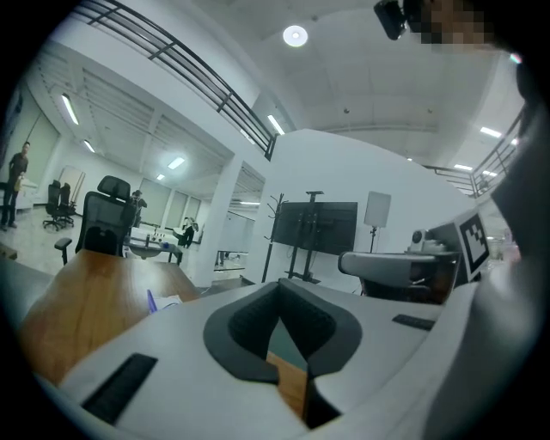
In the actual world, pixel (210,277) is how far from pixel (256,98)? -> 414 cm
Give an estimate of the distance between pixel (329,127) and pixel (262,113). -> 281 cm
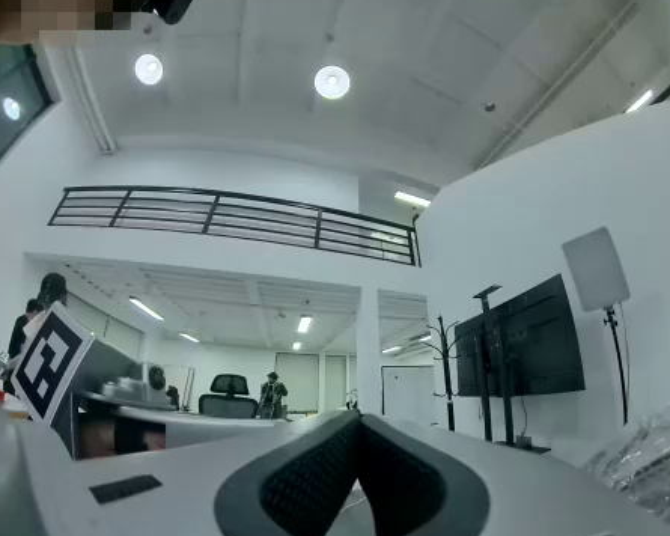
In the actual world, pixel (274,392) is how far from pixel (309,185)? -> 423 cm
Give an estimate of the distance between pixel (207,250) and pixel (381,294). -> 224 cm
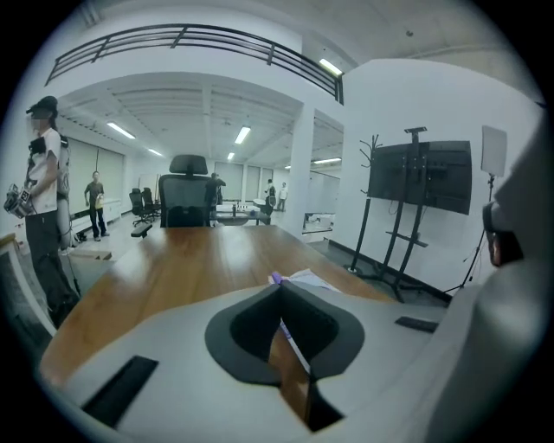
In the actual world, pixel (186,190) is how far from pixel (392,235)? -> 207 cm
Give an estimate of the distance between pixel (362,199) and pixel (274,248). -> 196 cm
